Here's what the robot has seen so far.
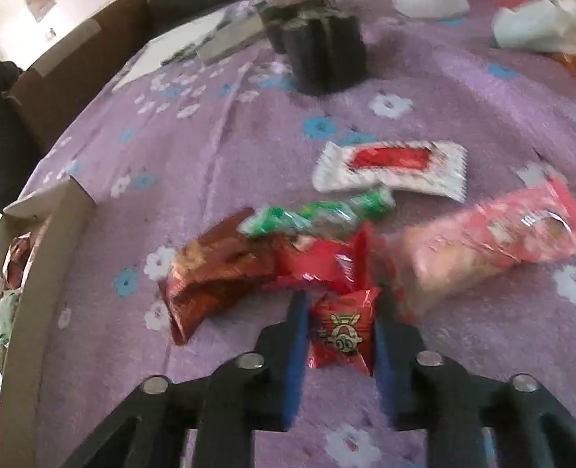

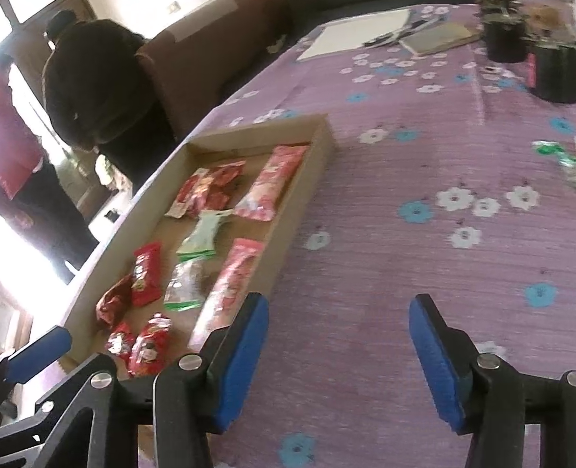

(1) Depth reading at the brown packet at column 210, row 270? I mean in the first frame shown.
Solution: Around 0.136m.
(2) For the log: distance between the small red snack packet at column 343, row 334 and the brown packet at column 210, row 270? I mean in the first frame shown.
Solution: The distance is about 0.063m.
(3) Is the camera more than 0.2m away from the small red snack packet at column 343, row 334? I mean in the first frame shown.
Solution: Nope.
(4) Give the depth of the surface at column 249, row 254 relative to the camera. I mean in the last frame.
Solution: About 0.230m from the camera.
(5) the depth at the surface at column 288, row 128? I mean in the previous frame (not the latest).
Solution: That's 0.206m.
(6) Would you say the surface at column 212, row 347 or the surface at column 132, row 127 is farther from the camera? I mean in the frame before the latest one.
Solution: It would be the surface at column 132, row 127.
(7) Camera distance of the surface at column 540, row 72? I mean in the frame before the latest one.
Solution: It's roughly 0.148m from the lens.
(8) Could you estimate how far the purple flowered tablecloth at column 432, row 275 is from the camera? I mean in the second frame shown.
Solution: Around 0.175m.
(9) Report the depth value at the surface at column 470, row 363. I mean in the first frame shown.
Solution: Roughly 0.097m from the viewpoint.
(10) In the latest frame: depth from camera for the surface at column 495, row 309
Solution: It's 0.143m away.
